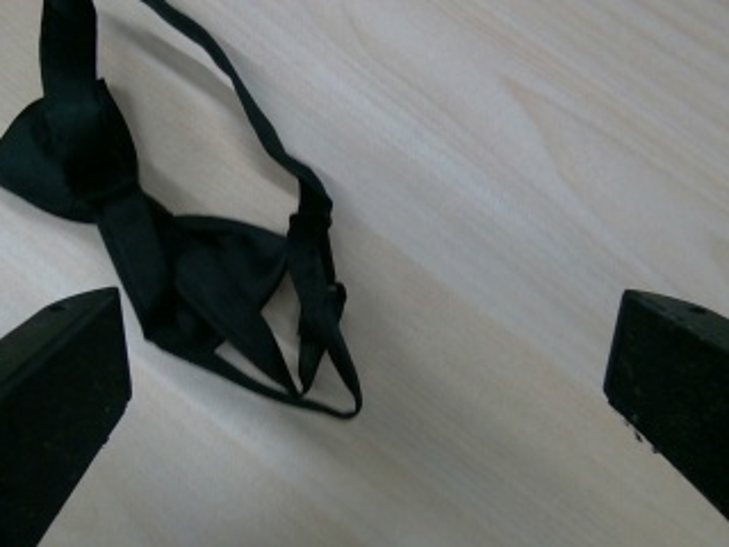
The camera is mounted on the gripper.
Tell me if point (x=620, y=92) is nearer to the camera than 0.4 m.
yes
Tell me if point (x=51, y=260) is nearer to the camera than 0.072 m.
no
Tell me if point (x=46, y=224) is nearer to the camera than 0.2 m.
yes
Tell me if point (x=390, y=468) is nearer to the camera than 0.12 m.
no
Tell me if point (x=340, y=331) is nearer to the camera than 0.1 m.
no
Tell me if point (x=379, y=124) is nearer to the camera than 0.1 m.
no
